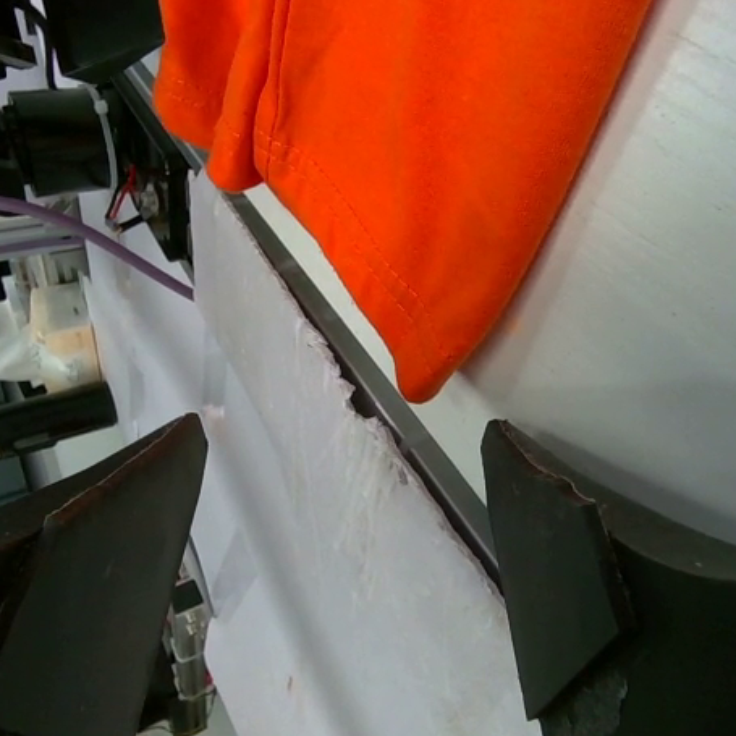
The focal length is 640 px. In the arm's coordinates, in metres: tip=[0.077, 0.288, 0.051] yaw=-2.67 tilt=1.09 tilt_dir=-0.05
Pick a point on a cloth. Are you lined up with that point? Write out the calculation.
Cloth: at (418, 109)
Where the gripper would land if lowered vertically: (467, 398)
Gap right in the image ≈ -0.012 m
Gap up in the image ≈ 0.070 m
Image right, in the arm's axes = (cos(yaw), sin(yaw)) = (cos(-2.67), sin(-2.67)) = (-0.891, -0.454)
Image up, in the arm's axes = (-sin(yaw), cos(yaw)) = (0.454, -0.891)
Move = gap right × image right + gap up × image up = -0.012 × (-0.891, -0.454) + 0.070 × (0.454, -0.891) = (0.042, -0.057) m
New position = tip + move = (0.077, 0.288) + (0.042, -0.057) = (0.119, 0.231) m
Length of the move = √(0.042² + (-0.057)²) = 0.071 m
Lined up (within 0.02 m)? 0.071 ≥ 0.02, so no
